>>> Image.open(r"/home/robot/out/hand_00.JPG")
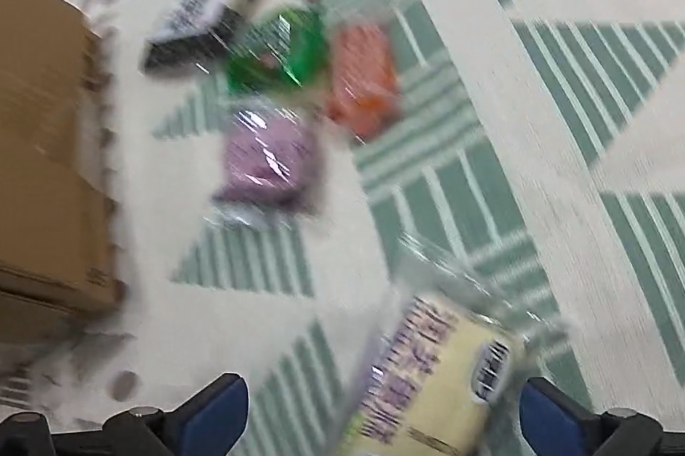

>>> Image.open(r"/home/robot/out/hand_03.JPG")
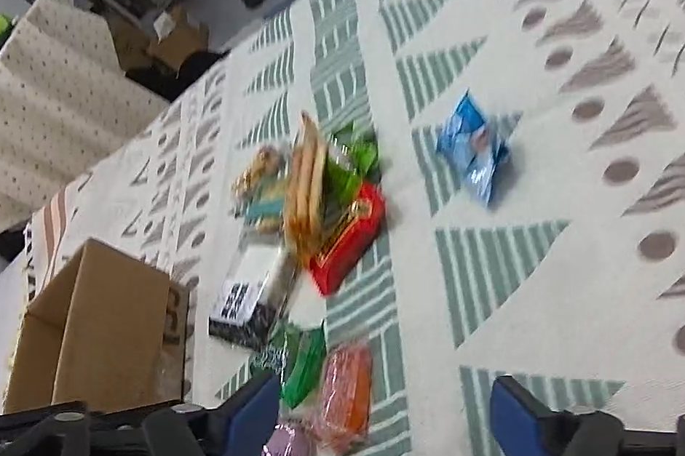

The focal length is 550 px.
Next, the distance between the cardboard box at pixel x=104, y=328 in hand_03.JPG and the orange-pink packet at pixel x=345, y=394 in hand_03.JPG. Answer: Taking depth into account, the cardboard box at pixel x=104, y=328 in hand_03.JPG and the orange-pink packet at pixel x=345, y=394 in hand_03.JPG are 18.4 cm apart.
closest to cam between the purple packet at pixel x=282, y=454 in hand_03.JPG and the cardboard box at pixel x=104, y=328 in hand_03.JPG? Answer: The purple packet at pixel x=282, y=454 in hand_03.JPG and the cardboard box at pixel x=104, y=328 in hand_03.JPG differ in depth, and the closer of them is the purple packet.
